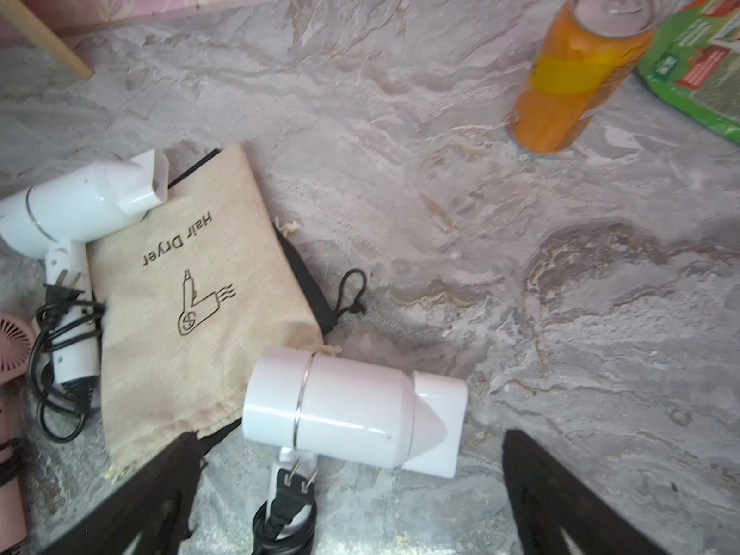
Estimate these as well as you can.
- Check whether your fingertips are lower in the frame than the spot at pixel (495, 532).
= no
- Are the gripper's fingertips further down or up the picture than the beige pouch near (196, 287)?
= down
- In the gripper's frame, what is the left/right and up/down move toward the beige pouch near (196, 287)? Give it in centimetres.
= left 15.3 / down 6.5
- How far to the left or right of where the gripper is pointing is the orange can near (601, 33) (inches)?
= right 6.5
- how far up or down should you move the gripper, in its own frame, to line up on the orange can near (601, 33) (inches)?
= up 5.0
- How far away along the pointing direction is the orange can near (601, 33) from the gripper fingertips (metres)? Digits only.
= 0.186
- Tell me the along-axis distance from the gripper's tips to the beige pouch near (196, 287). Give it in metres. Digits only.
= 0.210
